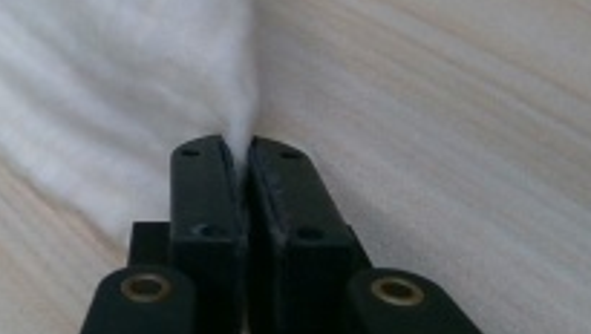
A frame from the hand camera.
Question: Quick sanity check: the spot at pixel (356, 125) more than 70 millimetres out from the camera?
Answer: yes

Question: the depth at the spot at pixel (269, 226)? A rough figure will do. Spell it out.
Answer: seventy-eight millimetres

Question: The spot at pixel (468, 202) is how far from the camera? A rough figure will do. Spell it out.
Answer: one hundred twenty-five millimetres

Question: The spot at pixel (99, 272) and the spot at pixel (341, 246): distance? A rough figure will do. Spell it out.
Answer: fifty-seven millimetres

Question: Check which of the spot at pixel (341, 246) and the spot at pixel (468, 309) is farther from the camera.
Answer: the spot at pixel (468, 309)

